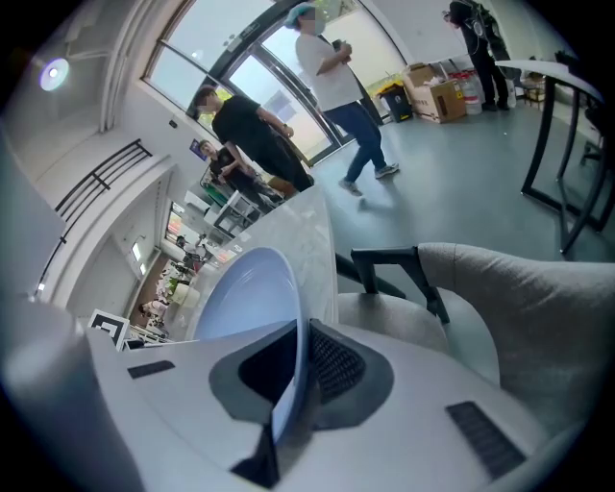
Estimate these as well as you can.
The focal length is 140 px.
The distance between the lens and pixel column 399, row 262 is two hundred thirteen millimetres.
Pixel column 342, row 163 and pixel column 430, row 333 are two thousand three hundred eleven millimetres apart.
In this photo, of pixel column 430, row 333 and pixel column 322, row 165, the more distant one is pixel column 322, row 165.
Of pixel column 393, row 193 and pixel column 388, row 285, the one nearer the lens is pixel column 388, row 285.
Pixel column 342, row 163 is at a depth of one thousand nine hundred eighty-five millimetres.
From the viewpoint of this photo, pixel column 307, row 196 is two hundred ninety-two millimetres away.
